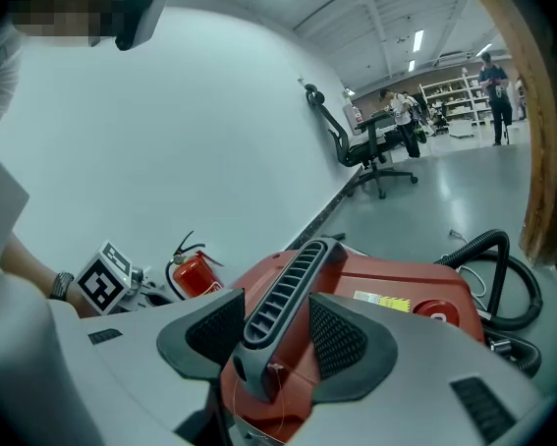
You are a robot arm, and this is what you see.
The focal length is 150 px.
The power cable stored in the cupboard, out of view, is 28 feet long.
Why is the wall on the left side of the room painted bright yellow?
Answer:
The wall is not yellow; it is white.
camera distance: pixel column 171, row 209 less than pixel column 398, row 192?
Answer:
yes
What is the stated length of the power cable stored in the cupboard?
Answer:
28 feet
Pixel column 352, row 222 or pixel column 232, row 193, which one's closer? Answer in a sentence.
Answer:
The nearer to the camera, of pixel column 232, row 193 and pixel column 352, row 222, is pixel column 232, row 193.
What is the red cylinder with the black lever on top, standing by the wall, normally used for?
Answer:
Putting out fires
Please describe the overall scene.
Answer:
A gripper holds the dark grey, ribbed part of a red device with a black hose in an indoor workspace. A fire extinguisher stands near a pale wall, and an office chair is farther back. People and shelving are visible in the background.
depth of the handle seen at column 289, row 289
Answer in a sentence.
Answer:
The photo places the handle seen at column 289, row 289 at a depth of 11.1 centimetres.
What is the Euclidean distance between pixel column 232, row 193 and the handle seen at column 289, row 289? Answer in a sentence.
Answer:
The vector from pixel column 232, row 193 to the handle seen at column 289, row 289 has a length of 64.6 centimetres.
